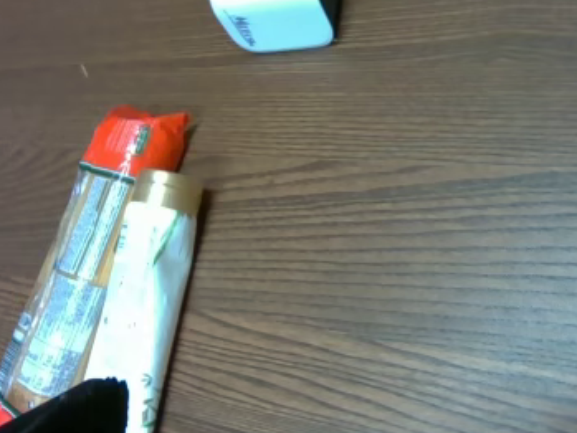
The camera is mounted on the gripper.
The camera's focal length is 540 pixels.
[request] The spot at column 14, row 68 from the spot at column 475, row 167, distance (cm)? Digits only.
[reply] 50.4
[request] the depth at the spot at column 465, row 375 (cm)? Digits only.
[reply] 30.7
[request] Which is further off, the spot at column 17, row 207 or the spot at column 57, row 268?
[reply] spot at column 17, row 207
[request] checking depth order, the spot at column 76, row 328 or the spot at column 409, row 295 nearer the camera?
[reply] spot at column 409, row 295
